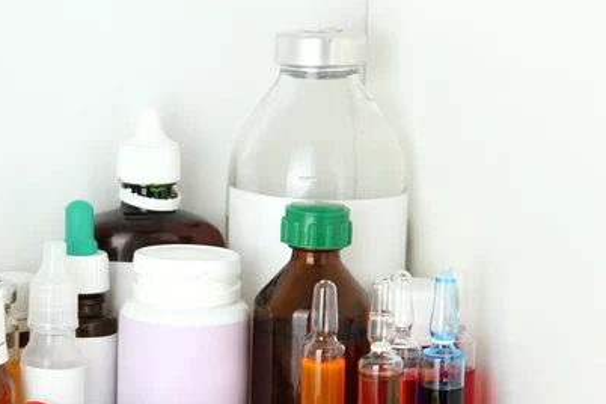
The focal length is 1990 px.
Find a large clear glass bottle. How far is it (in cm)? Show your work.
Location: (317, 160)
Endpoints: (250, 299), (320, 33)
Span in pixels = √((320 − 250)² + (299 − 33)²) = 275 px
Actual span ≈ 11.7 cm
Distance = focal length × actual span ÷ span in pixels = 1990 × 11.7 ÷ 275 = 84.7 cm
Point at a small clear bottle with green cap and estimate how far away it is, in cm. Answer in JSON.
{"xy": [293, 324], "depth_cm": 79.6}
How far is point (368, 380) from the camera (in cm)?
77.5
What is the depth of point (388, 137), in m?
0.850
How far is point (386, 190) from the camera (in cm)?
85.0
